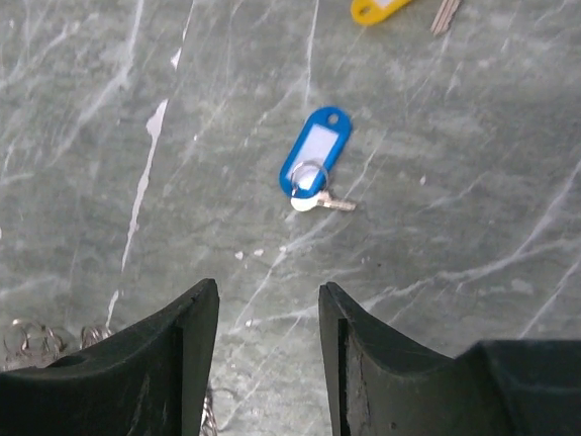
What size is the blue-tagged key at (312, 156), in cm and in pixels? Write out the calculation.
Physical size ≈ 4.7 cm
Edge pixels: (293, 196), (337, 108)
Size in the image = sqrt((337 - 293)^2 + (196 - 108)^2) = 98 px
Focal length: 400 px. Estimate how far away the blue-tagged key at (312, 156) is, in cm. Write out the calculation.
Distance = focal length * physical size / size in the image = 400 * 4.7 / 98 = 19.2 cm
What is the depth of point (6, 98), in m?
0.262
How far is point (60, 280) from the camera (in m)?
0.244
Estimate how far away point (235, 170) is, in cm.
21.0
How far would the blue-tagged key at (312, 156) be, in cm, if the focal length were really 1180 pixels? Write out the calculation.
Distance = focal length * physical size / size in the image = 1180 * 4.7 / 98 = 56.6 cm
